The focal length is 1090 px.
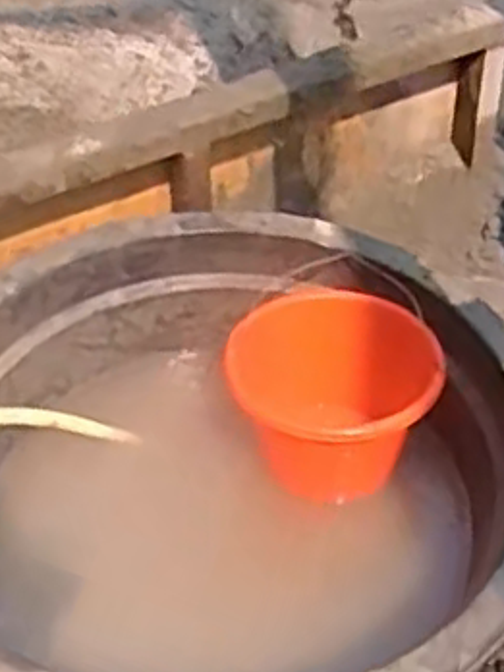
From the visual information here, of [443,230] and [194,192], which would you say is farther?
[443,230]

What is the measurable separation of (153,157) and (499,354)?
0.50m

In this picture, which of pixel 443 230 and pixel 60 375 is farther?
pixel 443 230

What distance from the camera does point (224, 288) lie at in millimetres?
1368

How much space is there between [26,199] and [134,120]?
0.17m

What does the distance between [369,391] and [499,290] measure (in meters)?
0.33

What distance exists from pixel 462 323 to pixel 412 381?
0.10 m

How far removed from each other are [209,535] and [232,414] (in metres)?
0.16

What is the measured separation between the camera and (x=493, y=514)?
1183mm

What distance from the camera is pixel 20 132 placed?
1.42 meters

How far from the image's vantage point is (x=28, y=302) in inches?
49.07

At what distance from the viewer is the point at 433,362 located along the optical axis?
1242 mm

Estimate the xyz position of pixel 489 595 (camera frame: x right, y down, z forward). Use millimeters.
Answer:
(218, 238, 970)

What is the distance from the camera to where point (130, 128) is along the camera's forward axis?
4.434 ft

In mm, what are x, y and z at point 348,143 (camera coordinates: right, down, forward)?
(139, -272, 1570)

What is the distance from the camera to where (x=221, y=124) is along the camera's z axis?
1.34 meters

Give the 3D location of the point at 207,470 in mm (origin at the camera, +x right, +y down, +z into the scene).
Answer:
(-53, 163, 1313)

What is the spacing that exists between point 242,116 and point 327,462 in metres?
0.43

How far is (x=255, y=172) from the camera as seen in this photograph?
1.57m

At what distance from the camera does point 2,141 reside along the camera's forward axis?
1393 mm
